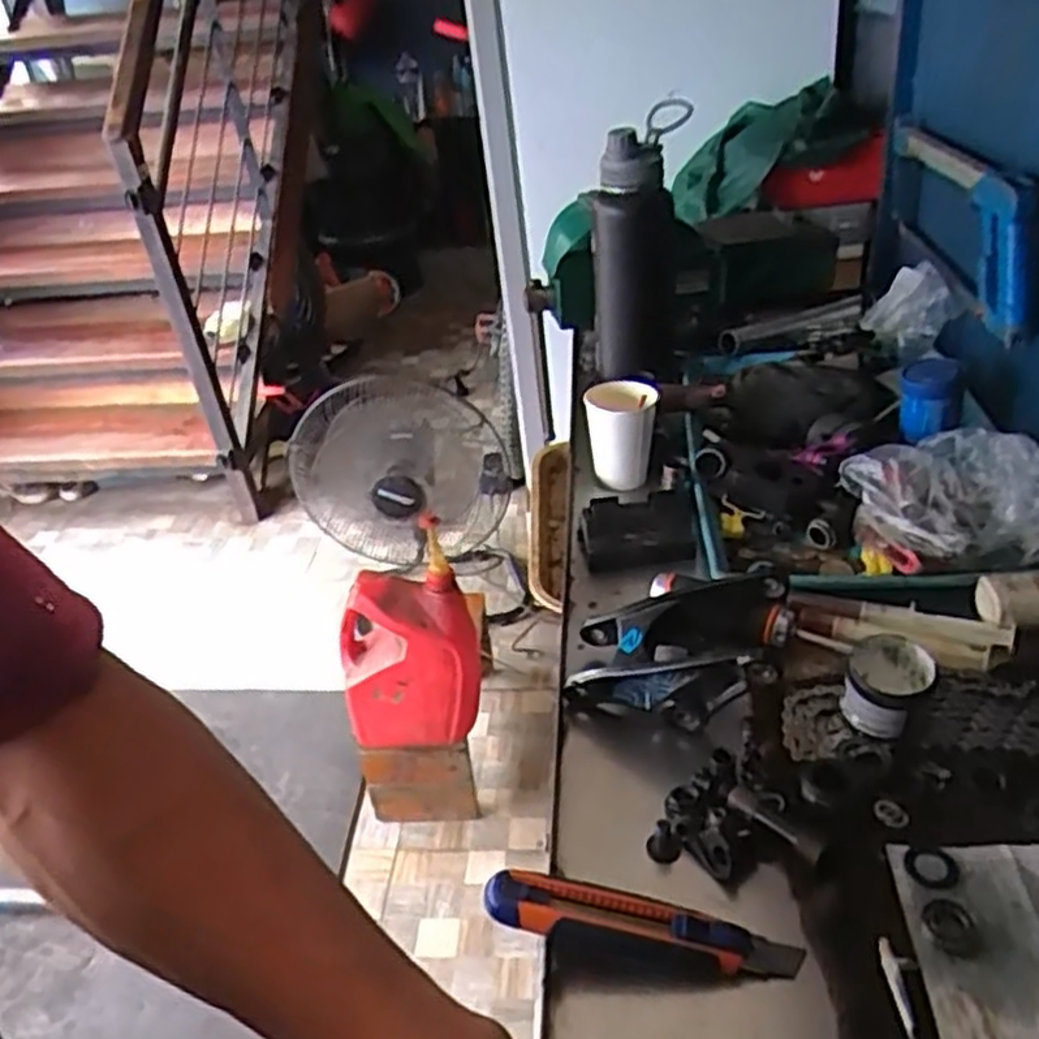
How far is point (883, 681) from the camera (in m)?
0.59
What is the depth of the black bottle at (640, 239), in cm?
104.2
